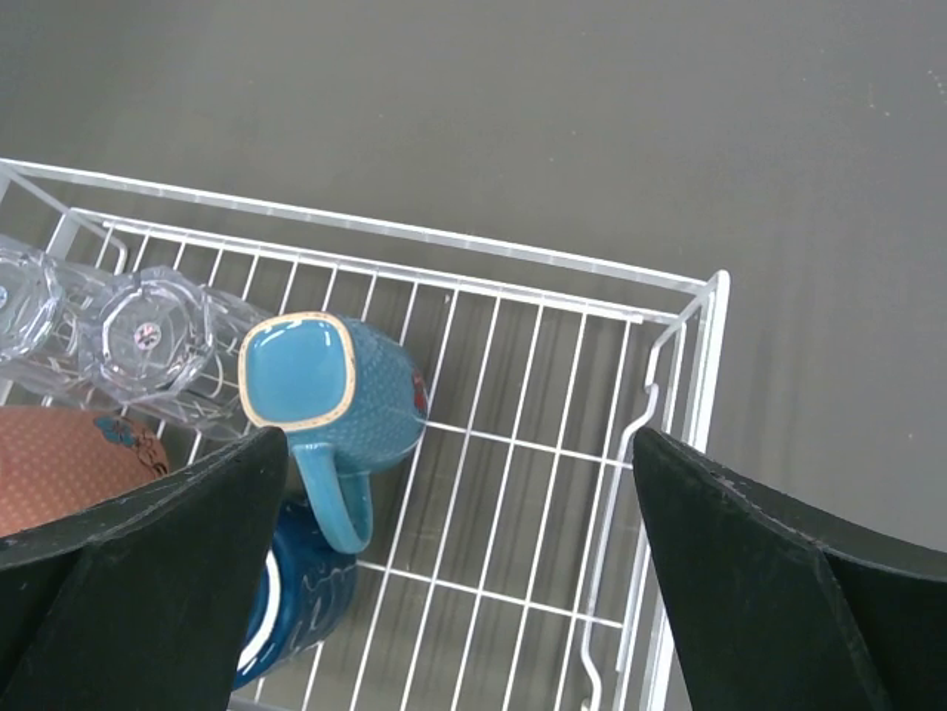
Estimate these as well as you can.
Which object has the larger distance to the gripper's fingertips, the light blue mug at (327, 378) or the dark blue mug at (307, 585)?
The dark blue mug
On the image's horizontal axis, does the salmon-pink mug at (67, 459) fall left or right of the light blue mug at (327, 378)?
Left
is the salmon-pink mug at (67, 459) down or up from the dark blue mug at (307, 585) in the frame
Up
